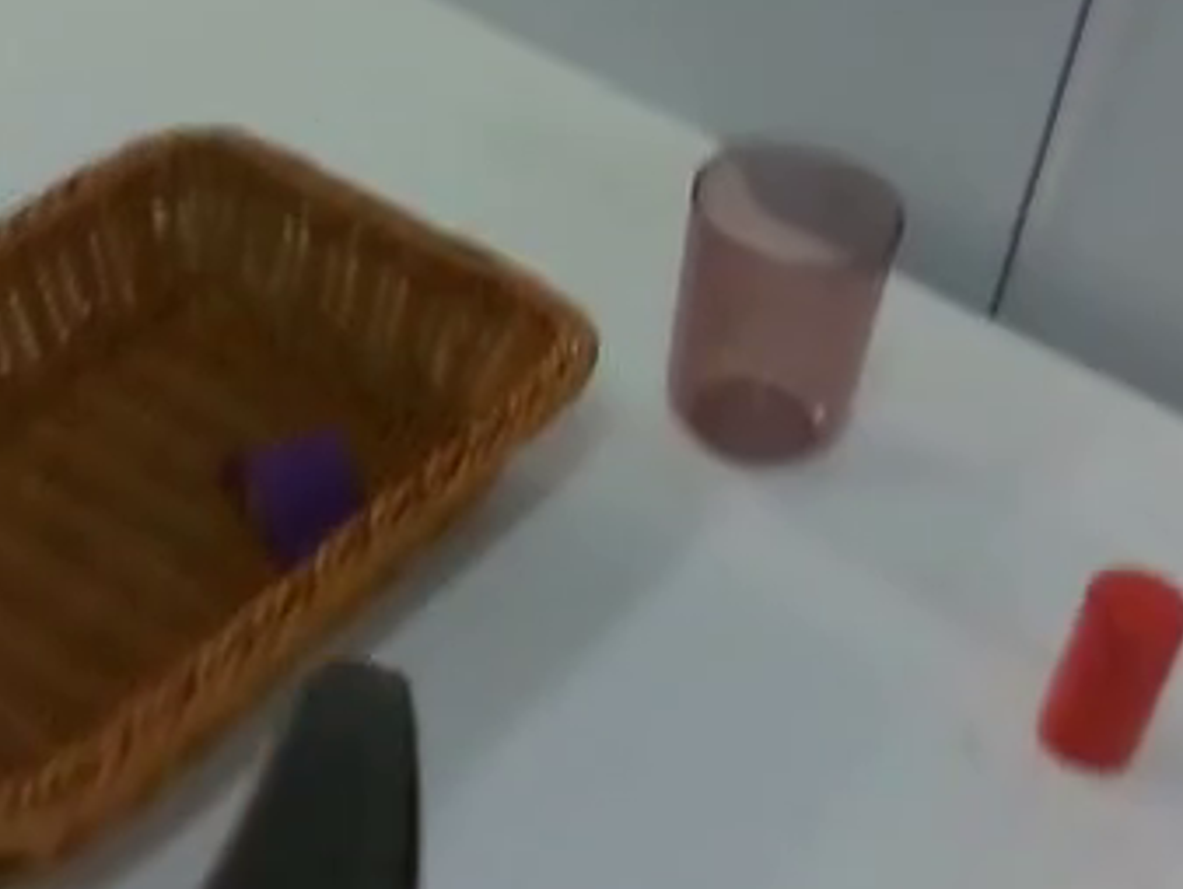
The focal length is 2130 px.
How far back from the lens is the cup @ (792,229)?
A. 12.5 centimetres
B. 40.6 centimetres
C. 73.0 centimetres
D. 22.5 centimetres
C. 73.0 centimetres
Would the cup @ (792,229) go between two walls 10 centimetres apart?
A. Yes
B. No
A. Yes
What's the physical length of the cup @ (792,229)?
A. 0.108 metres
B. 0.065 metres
A. 0.108 metres
